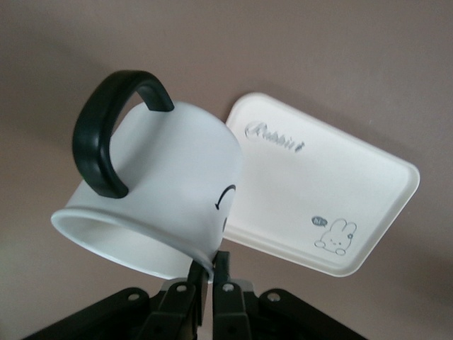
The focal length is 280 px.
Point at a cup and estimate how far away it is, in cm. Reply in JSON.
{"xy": [150, 205], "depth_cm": 12.5}
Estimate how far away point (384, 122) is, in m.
0.385
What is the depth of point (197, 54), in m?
0.346
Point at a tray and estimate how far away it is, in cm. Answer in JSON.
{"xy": [321, 194], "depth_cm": 41.9}
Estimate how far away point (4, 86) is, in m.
0.352
